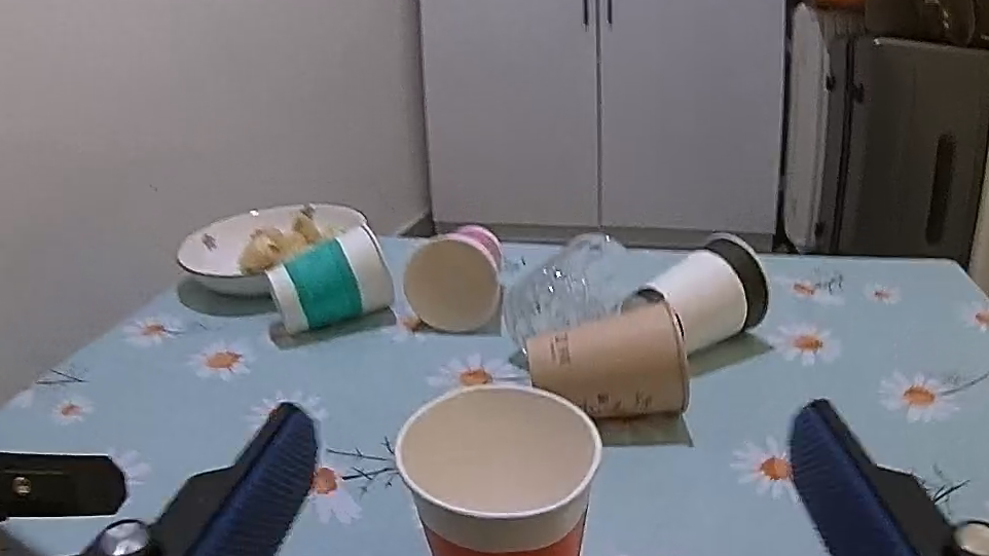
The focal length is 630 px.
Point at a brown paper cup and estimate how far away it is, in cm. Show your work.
Location: (621, 364)
Edge pixels: (598, 321), (622, 417)
Size in pixels = √((622 - 598)² + (417 - 321)²) = 99 px
True size ≈ 5.7 cm
Distance from the camera = focal length × true size / size in pixels = 630 × 5.7 / 99 = 36.3 cm
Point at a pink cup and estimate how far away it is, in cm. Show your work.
Location: (450, 280)
Edge pixels: (448, 331), (455, 230)
Size in pixels = √((455 - 448)² + (331 - 230)²) = 101 px
True size ≈ 7.9 cm
Distance from the camera = focal length × true size / size in pixels = 630 × 7.9 / 101 = 49.3 cm
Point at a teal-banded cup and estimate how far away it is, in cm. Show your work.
Location: (341, 280)
Edge pixels: (318, 245), (344, 321)
Size in pixels = √((344 - 318)² + (321 - 245)²) = 80 px
True size ≈ 6.4 cm
Distance from the camera = focal length × true size / size in pixels = 630 × 6.4 / 80 = 50.4 cm
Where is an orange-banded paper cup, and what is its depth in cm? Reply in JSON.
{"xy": [496, 466], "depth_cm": 23.5}
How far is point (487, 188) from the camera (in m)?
1.831
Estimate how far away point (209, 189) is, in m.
0.961
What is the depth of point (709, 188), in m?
1.705
